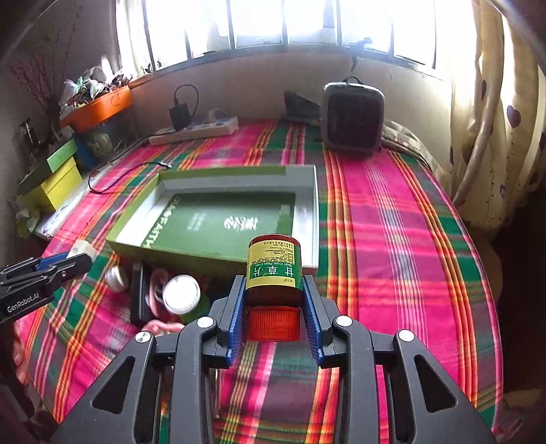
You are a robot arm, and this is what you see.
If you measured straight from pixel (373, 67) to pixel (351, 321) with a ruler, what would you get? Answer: Around 57.4 cm.
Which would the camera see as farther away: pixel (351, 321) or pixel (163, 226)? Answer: Pixel (163, 226).
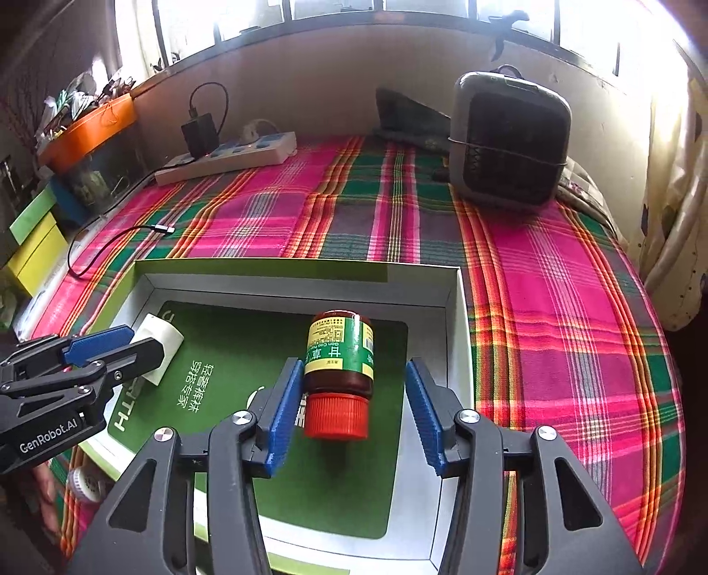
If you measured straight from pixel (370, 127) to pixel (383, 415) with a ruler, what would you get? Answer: Around 41.1 cm.
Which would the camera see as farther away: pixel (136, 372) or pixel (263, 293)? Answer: Pixel (263, 293).
